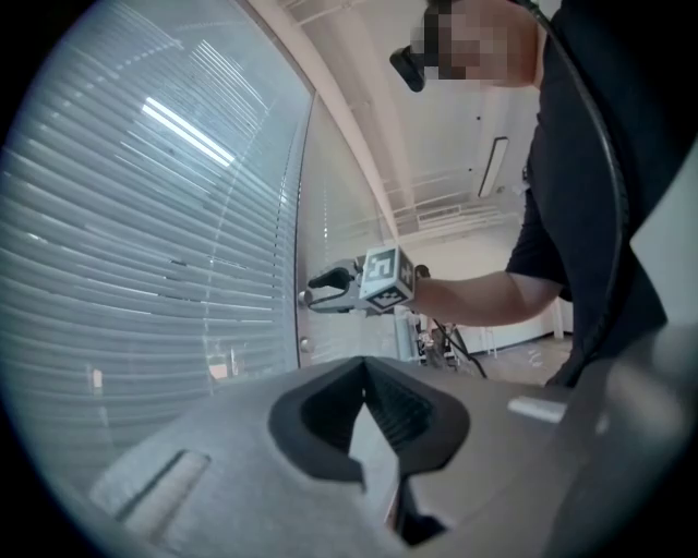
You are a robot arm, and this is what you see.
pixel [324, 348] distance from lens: 37.6 centimeters.
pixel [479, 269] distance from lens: 282.3 centimeters.
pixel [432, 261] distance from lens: 330.2 centimeters.
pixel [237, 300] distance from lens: 22.7 centimeters.
